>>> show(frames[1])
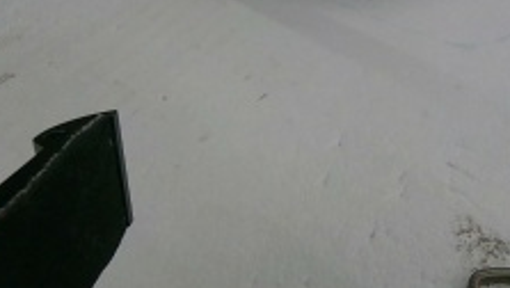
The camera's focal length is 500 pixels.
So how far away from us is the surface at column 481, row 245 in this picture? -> The surface at column 481, row 245 is at a depth of 0.162 meters.
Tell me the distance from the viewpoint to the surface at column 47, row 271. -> The z-distance from the camera to the surface at column 47, row 271 is 0.070 meters.
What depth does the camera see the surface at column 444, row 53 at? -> Looking through the camera, the surface at column 444, row 53 is about 0.222 meters away.
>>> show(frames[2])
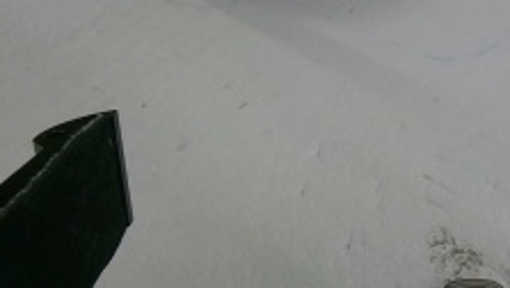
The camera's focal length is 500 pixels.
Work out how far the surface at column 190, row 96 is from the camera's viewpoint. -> The surface at column 190, row 96 lies at roughly 0.227 meters from the camera.
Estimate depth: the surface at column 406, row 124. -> In camera coordinates, the surface at column 406, row 124 has a depth of 0.205 meters.
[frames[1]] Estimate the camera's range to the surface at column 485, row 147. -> The image puts the surface at column 485, row 147 at a depth of 0.186 meters.
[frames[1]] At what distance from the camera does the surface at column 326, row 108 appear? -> Along the camera's viewing axis, the surface at column 326, row 108 is 0.210 meters out.
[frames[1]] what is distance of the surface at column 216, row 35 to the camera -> The z-distance from the camera to the surface at column 216, row 35 is 0.251 meters.
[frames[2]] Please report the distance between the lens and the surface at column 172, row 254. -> The surface at column 172, row 254 appears at a camera distance of 0.177 meters.
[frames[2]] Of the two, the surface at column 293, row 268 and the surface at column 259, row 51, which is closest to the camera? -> Between the surface at column 293, row 268 and the surface at column 259, row 51, the one closer to the camera is the surface at column 293, row 268.
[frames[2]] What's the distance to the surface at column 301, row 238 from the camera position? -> The surface at column 301, row 238 lies at roughly 0.176 meters from the camera.
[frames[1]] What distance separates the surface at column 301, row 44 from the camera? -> The surface at column 301, row 44 is at a depth of 0.238 meters.
